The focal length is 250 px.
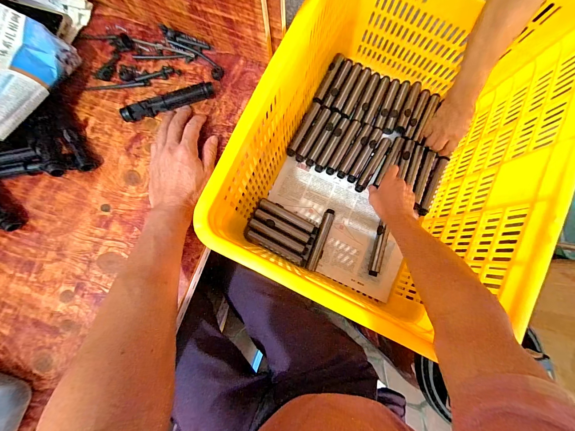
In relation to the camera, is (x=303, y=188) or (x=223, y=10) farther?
(x=303, y=188)

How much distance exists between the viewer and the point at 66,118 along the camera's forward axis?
37.8 centimetres

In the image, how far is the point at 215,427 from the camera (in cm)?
43.2

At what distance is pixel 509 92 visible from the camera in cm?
52.4

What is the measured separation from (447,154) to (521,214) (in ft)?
0.938

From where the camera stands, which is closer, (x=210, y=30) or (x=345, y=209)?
(x=210, y=30)

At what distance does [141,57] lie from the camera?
411mm

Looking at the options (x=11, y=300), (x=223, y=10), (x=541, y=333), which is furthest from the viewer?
(x=541, y=333)

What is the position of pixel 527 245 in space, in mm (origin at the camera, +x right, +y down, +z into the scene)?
(316, 40, 330)

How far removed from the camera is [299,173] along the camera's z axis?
622mm

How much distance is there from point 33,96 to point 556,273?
1193 mm

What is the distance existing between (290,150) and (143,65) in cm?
32.9

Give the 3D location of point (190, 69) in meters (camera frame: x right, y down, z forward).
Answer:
(-0.161, -0.243, 0.415)

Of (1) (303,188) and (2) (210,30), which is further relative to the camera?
(1) (303,188)

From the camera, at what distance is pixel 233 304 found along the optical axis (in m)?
0.538

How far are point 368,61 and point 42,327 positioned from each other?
2.803 ft

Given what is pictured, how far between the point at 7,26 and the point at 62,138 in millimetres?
153

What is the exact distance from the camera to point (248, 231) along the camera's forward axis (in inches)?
22.79

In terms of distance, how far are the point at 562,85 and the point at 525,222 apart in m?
0.263

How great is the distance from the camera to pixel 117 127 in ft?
1.308

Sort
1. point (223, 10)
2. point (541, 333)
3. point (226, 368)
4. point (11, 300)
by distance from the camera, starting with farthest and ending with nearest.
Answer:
point (541, 333), point (226, 368), point (11, 300), point (223, 10)

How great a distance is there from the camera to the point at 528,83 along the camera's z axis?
483mm

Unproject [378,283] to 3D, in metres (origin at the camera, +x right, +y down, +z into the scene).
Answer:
(0.214, 0.161, 0.589)
